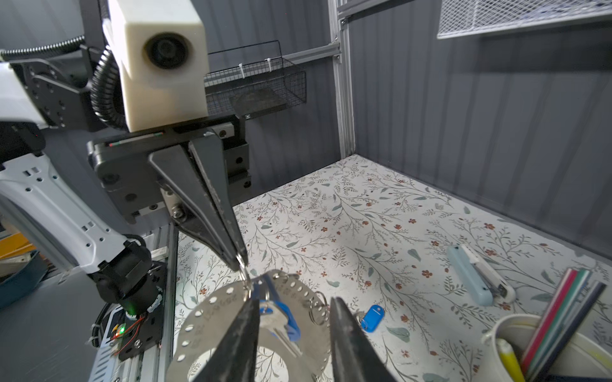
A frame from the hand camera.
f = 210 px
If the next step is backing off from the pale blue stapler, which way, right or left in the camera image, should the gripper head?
Left

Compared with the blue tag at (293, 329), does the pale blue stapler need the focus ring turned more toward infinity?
Yes

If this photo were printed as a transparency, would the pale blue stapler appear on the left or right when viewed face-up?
Right

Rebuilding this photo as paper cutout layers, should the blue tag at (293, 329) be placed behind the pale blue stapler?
No

